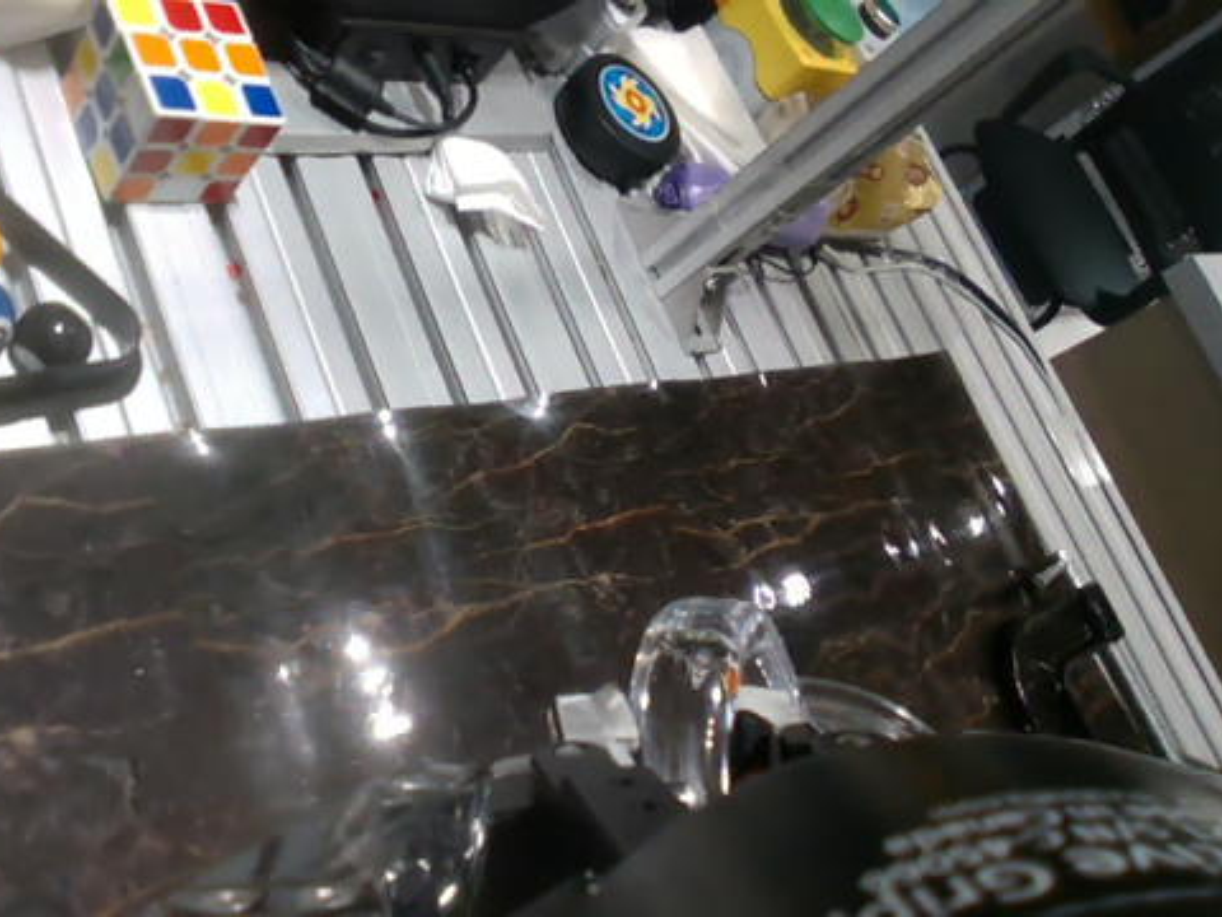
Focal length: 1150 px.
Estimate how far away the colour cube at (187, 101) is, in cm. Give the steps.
Physical size ≈ 8.2 cm
Endpoints: (67, 101), (276, 101)
Size in the image = 276 - 67 = 209 px
Depth = focal length · physical size / size in the image = 1150 · 8.2 / 209 = 45.1 cm
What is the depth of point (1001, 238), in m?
2.405
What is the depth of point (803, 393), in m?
0.673
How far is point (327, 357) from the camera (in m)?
0.478
